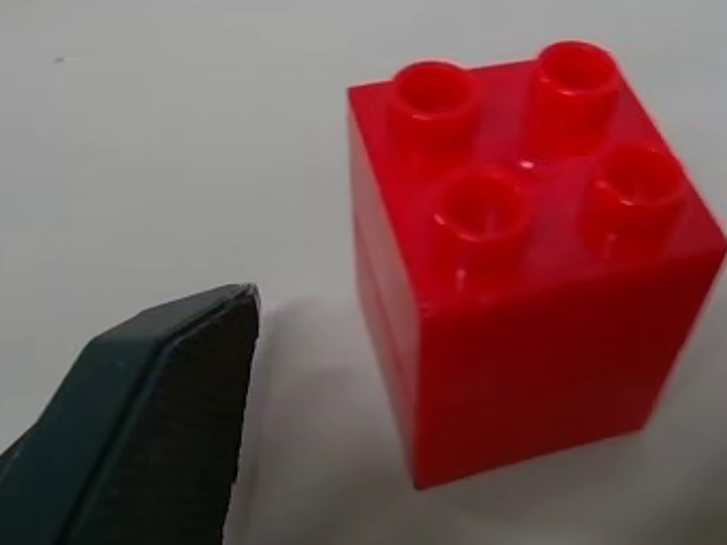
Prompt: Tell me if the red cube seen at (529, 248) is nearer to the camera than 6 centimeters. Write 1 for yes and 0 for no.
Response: 0

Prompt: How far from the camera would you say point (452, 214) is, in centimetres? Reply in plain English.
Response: From where the picture was taken, point (452, 214) is about 7.5 centimeters away.

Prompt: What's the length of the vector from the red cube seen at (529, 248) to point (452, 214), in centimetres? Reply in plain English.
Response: The direct distance between the red cube seen at (529, 248) and point (452, 214) works out to 0.8 centimeters.

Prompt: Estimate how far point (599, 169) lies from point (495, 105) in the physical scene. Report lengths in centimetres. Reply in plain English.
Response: The distance from point (495, 105) to point (599, 169) is 1.8 centimeters.

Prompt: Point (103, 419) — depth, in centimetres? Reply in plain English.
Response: The camera is separated from point (103, 419) by 6.8 centimeters.

